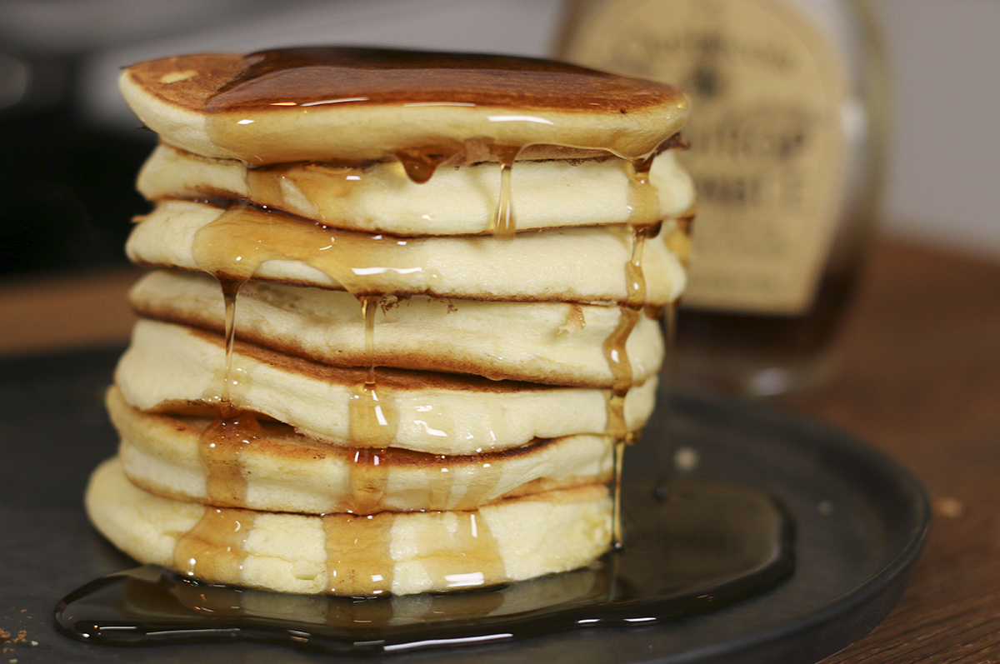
Sanity check: how long is the bottom pancake at (354, 542) really? -> about 98 millimetres
Depth of the bottom pancake at (354, 542) from the viewer? -> about 291 millimetres
